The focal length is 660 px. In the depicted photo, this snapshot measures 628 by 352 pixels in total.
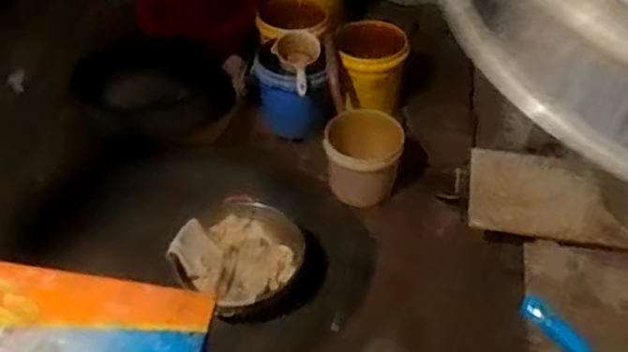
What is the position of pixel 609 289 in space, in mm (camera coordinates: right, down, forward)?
(743, 286, 1669)

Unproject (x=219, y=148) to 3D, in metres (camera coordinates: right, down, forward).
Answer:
(-0.345, -0.101, 2.437)

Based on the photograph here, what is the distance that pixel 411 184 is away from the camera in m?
2.401

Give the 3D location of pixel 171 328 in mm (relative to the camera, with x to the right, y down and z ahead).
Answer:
(-179, 191, 832)

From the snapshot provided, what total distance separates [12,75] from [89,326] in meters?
2.081

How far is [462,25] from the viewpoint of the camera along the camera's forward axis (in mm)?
507

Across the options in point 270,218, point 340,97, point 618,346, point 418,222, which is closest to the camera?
point 618,346

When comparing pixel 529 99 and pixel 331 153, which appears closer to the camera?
pixel 529 99

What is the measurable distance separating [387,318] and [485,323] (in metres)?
0.266

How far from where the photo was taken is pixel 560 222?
187.5cm

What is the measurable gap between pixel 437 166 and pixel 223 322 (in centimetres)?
104.9

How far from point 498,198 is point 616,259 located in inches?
15.47

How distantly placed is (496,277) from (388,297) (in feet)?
1.043

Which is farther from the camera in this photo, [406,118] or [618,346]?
[406,118]

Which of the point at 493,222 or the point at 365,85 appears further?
the point at 365,85

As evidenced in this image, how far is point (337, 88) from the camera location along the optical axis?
88.86 inches

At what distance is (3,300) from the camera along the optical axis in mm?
868

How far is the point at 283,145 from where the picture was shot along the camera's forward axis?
2467mm

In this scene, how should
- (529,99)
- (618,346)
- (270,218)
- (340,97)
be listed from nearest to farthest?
(529,99), (618,346), (270,218), (340,97)

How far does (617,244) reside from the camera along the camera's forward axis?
176.6 cm

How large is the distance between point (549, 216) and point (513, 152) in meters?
0.350

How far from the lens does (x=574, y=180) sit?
2038 millimetres

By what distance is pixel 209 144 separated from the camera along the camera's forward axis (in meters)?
2.437
